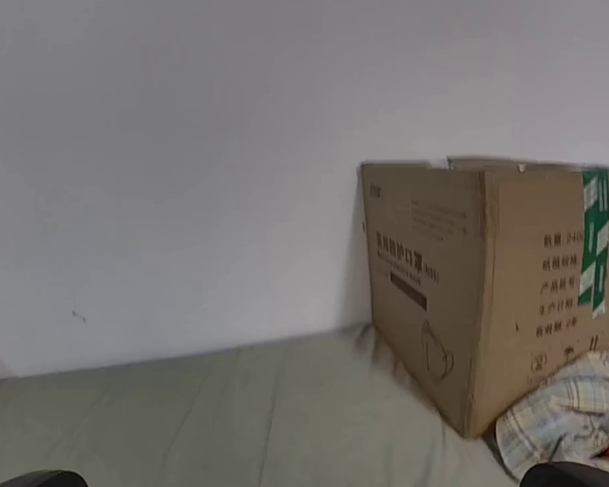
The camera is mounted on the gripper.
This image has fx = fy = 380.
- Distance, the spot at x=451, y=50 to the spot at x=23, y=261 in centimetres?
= 150.4
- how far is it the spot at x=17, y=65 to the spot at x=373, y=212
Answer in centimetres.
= 117.7
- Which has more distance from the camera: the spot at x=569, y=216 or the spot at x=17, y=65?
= spot at x=17, y=65
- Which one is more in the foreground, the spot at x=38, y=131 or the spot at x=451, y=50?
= spot at x=38, y=131
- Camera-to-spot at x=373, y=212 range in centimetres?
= 106.6
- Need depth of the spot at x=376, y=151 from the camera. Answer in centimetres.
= 112.2
